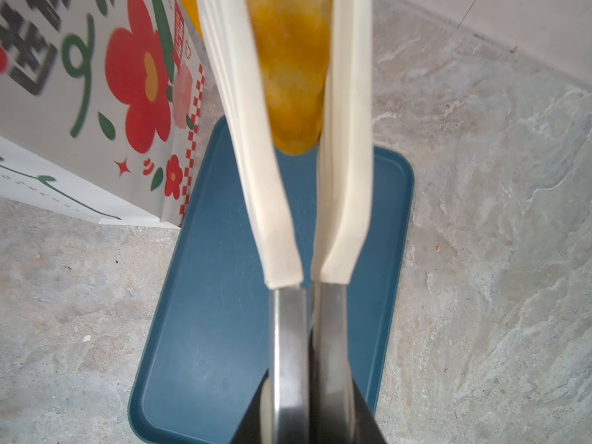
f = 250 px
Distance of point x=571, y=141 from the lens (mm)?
356mm
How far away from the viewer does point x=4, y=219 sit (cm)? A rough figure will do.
32cm
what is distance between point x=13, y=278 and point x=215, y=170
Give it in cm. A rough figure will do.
27cm
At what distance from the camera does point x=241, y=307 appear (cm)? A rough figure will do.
29cm
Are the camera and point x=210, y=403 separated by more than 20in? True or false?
false
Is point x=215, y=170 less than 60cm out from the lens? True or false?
true
